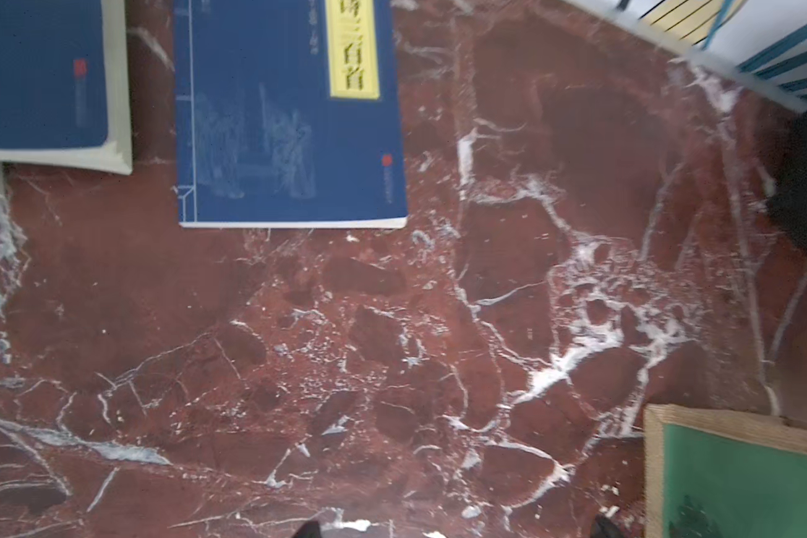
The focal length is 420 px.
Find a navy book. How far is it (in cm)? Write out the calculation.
Position in the image: (289, 127)
Opposite edges: (176, 79), (396, 78)
Size in pixels = sqrt((396 - 176)^2 + (79 - 78)^2) = 220 px
Real size ≈ 12.9 cm
Distance = focal length * real size / size in pixels = 420 * 12.9 / 220 = 24.6 cm
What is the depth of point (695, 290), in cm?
37.8
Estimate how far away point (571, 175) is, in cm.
34.2
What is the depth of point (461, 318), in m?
0.29
